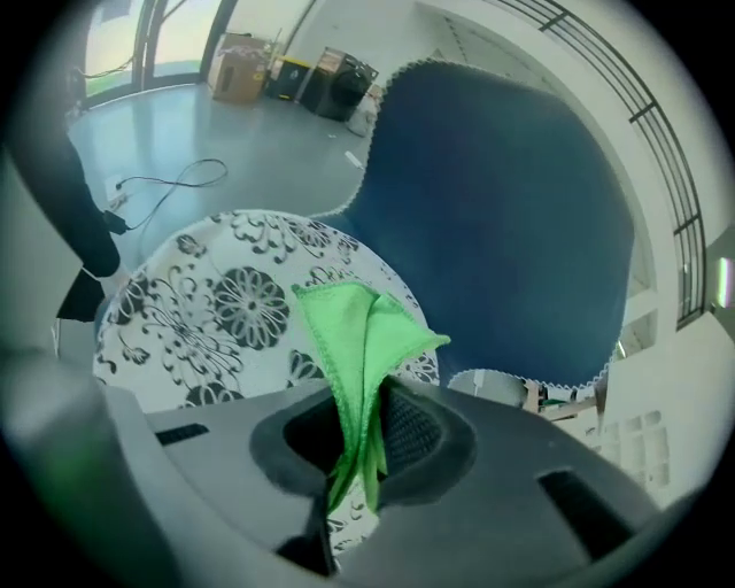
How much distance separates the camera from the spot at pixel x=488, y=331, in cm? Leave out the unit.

21.4

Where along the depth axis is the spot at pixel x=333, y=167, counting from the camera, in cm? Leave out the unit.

115.8

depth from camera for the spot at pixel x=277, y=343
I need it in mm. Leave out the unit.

152

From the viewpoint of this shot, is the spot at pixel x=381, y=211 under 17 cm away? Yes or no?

no

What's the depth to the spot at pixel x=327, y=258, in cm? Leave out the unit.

21.2

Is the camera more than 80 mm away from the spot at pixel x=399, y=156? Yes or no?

yes

